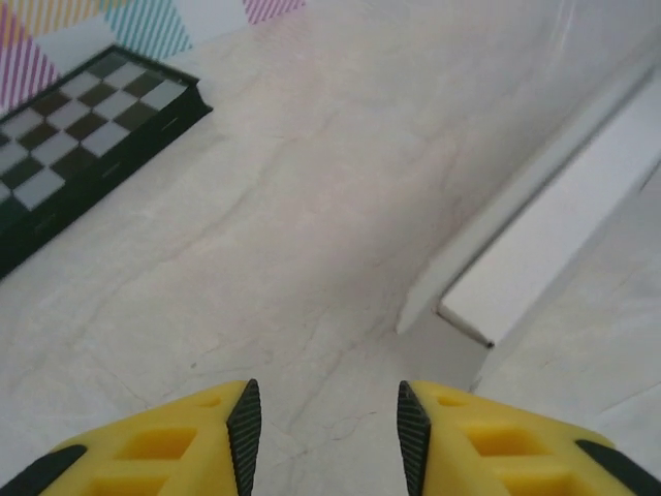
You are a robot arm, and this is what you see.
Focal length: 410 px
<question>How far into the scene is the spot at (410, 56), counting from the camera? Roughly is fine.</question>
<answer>About 48 cm</answer>
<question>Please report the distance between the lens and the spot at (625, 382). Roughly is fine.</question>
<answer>About 25 cm</answer>
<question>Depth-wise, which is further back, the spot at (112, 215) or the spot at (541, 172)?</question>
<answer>The spot at (112, 215)</answer>
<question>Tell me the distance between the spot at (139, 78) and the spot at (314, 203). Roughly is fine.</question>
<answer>About 28 cm</answer>
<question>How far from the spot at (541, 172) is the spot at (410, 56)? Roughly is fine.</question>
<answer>About 35 cm</answer>
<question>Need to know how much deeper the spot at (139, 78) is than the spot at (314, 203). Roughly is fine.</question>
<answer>About 10 cm</answer>
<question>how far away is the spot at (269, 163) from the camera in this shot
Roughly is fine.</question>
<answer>About 42 cm</answer>
